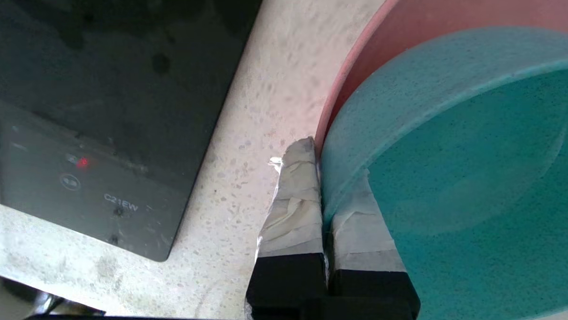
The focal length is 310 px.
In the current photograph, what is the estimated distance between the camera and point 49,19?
0.140 metres

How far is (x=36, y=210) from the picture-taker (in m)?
0.203

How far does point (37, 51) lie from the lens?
5.84 inches

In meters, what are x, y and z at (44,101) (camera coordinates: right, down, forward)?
(-0.124, -0.031, 0.161)

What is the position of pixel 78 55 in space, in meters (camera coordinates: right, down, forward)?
(-0.097, -0.049, 0.148)

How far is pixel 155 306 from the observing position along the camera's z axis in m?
0.260

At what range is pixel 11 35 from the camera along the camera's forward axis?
0.145 metres

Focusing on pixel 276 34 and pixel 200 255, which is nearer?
pixel 276 34

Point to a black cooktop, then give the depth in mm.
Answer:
(76, 107), 162 mm

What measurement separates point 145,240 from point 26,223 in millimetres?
90

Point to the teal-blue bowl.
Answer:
(457, 179)

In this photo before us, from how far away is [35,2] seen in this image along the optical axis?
5.41 inches

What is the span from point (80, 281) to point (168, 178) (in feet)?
0.491

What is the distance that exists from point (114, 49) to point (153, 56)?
1.8 cm

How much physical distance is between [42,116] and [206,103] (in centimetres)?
9.1

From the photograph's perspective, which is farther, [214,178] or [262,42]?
[214,178]

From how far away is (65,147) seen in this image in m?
0.175

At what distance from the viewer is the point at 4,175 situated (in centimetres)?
19.0
